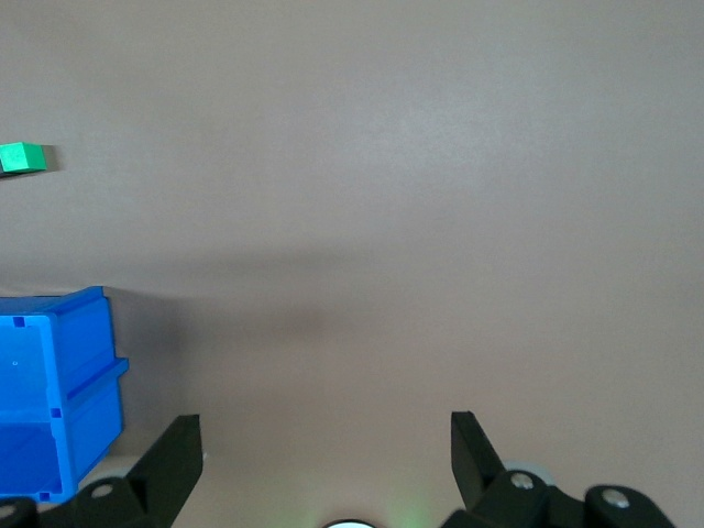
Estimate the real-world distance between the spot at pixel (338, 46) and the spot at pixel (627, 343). About 59.4 centimeters.
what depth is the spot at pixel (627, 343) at About 62.8 centimeters.
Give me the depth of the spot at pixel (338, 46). About 56.2 centimeters.
